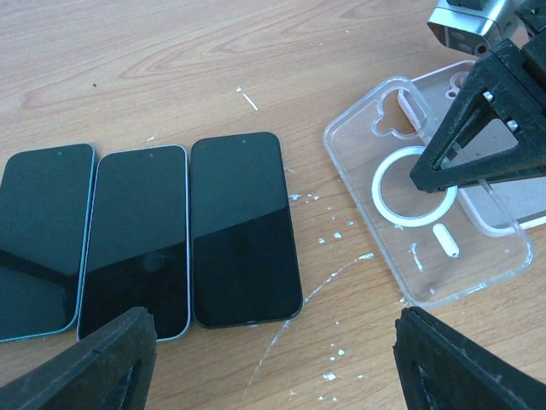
Moving straight along its axis, the tool tip reaches the level of the black phone @ (46, 185) after 16.2 cm.
In the left-right direction, the black phone @ (46, 185) is displaced from the claw by 17.4 cm left.
